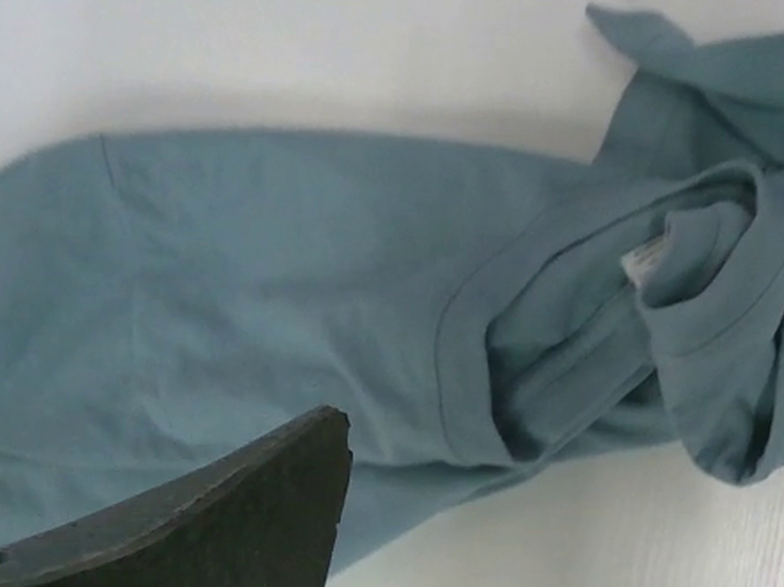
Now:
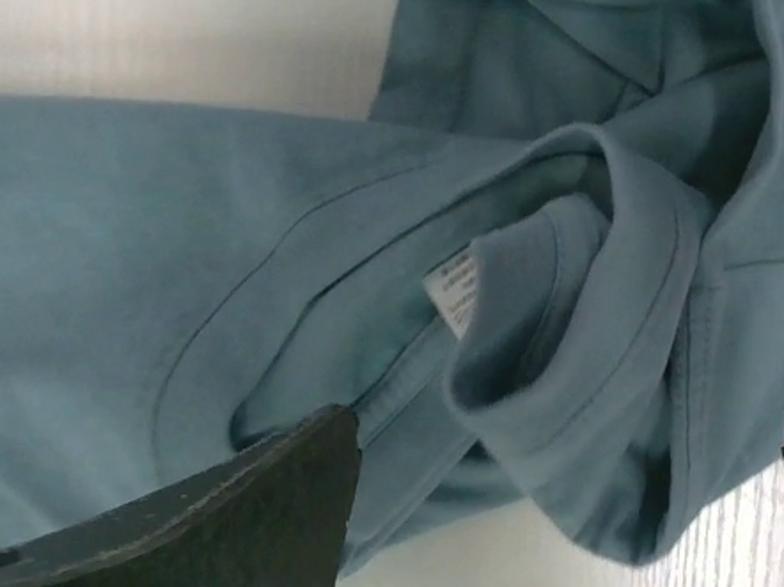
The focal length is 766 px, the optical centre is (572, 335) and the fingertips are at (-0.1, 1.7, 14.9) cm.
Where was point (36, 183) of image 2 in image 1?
[388, 184]
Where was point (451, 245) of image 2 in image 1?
[644, 234]
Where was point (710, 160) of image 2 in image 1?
out of view
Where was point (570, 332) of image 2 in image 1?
[719, 278]
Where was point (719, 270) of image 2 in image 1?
out of view
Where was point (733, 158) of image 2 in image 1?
out of view
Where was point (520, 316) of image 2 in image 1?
[692, 260]
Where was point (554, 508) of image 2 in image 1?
[684, 427]
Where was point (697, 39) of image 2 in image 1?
out of view
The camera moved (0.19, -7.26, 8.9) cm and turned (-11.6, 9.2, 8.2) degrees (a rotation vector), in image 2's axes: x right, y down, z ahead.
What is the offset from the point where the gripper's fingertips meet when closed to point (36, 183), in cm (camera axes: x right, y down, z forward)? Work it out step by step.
Match in image 1: (388, 184)
Lens distortion: small
Without the rotation = (388, 184) rotated by (11.6, -9.2, -8.2) degrees = (201, 41)
Parallax in x = 201 - 36 = 165 px
Pixels from centre = 201 - 572 = -371 px
Depth = (focal length * move right - pixels from centre * move ahead) / parallax = (766 * 0.19 - (-371) * 8.9) / 165 = (145.54 - (-3301.9)) / 165 = 3447.44 / 165 = 20.9 cm
Right of the camera ≈ -14.8 cm
Down from the camera ≈ -4.2 cm
Offset = (right, down, depth) - fingertips = (-14.8, -4.2, 20.9) - (-0.1, 1.7, 14.9) = (-14.7, -5.9, 6.0) cm
Between the fingers? no
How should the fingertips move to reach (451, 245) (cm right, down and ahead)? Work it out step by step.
Match in image 1: (644, 234)
Lens distortion: small
Without the rotation = (644, 234) rotated by (11.6, -9.2, -8.2) degrees = (494, 69)
Parallax in y = 69 - 245 = -176 px
Pixels from centre = 69 - 335 = -266 px
Depth = (focal length * move down - pixels from centre * move ahead) / parallax = (766 * (-7.26) - (-266) * 8.9) / (-176) = (-5561.16 - (-2367.4)) / (-176) = -3193.76 / (-176) = 18.1 cm
Right of the camera = (x - centre x) * depth / focal length = (451 - 572) * 18.1 / 766 = -2.9 cm
Down from the camera = (y - centre y) * depth / focal length = (245 - 335) * 18.1 / 766 = -2.1 cm
Offset = (right, down, depth) - fingertips = (-2.9, -2.1, 18.1) - (-0.1, 1.7, 14.9) = (-2.8, -3.8, 3.2) cm
Between the fingers? no
